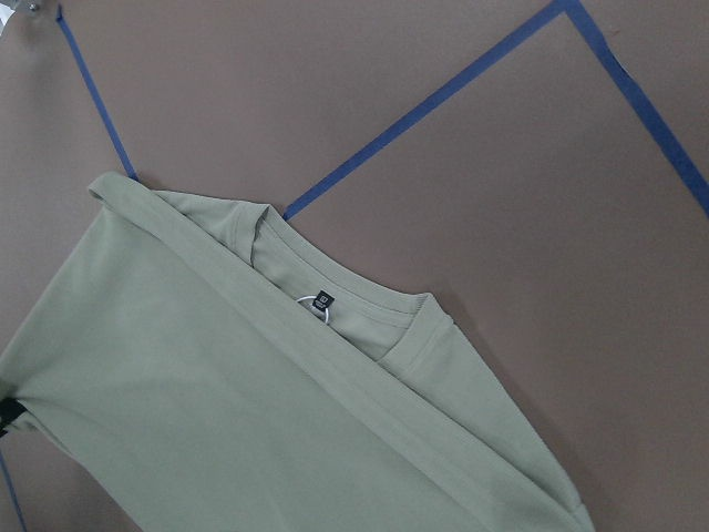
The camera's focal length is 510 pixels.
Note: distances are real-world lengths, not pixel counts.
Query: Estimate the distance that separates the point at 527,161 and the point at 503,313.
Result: approximately 10.5 cm
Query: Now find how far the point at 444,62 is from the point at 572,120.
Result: approximately 10.0 cm
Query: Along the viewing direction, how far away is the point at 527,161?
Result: approximately 34.7 cm
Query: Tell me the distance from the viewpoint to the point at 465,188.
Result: approximately 36.5 cm
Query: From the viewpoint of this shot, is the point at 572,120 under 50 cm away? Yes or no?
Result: yes
